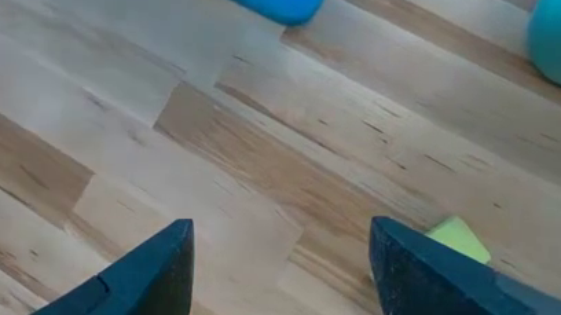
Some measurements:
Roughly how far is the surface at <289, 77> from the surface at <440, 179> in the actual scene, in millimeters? The distance is about 112 millimeters.
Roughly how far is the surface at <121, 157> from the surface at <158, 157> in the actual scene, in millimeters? The distance is about 25 millimeters.
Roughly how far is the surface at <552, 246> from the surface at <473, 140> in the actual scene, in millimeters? The distance is about 75 millimeters.
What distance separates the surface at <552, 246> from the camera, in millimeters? The depth is 273 millimeters.
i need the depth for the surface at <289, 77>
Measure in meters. Maybe 0.289 meters.
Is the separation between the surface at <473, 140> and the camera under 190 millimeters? no
